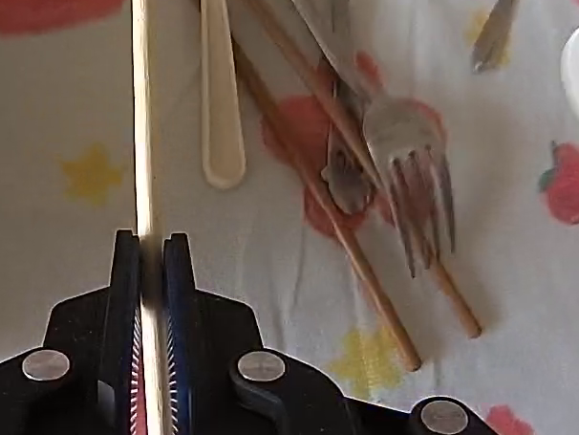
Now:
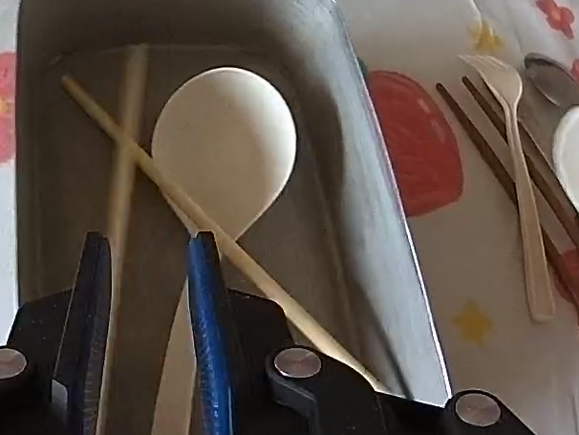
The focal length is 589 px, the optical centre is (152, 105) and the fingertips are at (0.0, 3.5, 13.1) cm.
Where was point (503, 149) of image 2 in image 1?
out of view
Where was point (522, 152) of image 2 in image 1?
out of view
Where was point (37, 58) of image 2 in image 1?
out of view
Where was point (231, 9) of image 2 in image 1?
out of view
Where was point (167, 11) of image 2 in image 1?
out of view
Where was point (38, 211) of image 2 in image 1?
out of view
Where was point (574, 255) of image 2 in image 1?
[307, 104]
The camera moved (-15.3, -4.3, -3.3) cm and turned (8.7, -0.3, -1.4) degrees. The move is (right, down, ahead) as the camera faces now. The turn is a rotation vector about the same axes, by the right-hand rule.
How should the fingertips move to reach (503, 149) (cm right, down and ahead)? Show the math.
Same point in image 1: out of view, so can't triangulate
Depth ≈ 25.8 cm
Right of the camera ≈ 17.7 cm
Down from the camera ≈ 2.2 cm
Offset = (right, down, depth) − fingertips = (17.7, 2.2, 25.8) − (0.0, 3.5, 13.1) = (17.7, -1.3, 12.7) cm
Between the fingers? no
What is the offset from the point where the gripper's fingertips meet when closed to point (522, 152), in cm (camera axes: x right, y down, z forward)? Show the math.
Same point in image 1: out of view, so can't triangulate
Depth ≈ 24.8 cm
Right of the camera ≈ 18.2 cm
Down from the camera ≈ 2.3 cm
Offset = (right, down, depth) − fingertips = (18.2, 2.3, 24.8) − (0.0, 3.5, 13.1) = (18.2, -1.2, 11.7) cm
Between the fingers? no
